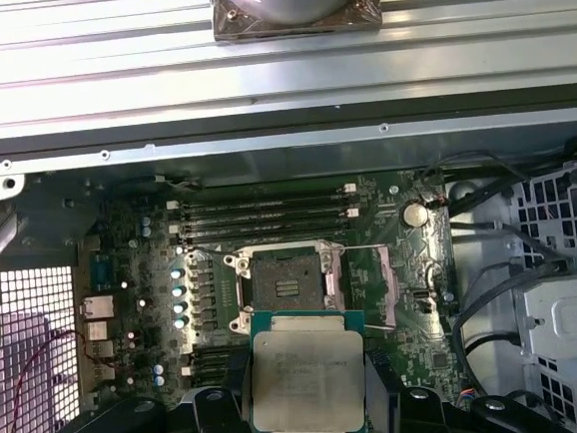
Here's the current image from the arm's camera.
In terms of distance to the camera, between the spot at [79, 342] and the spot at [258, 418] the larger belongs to the spot at [79, 342].
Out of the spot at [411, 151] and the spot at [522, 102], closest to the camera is the spot at [522, 102].
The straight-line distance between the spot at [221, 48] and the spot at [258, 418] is 332 mm.
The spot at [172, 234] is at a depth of 337 mm.
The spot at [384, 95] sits 367 mm from the camera.
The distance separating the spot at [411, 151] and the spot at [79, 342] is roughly 286 mm.
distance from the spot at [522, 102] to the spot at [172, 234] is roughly 267 mm
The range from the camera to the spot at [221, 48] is 377 mm.
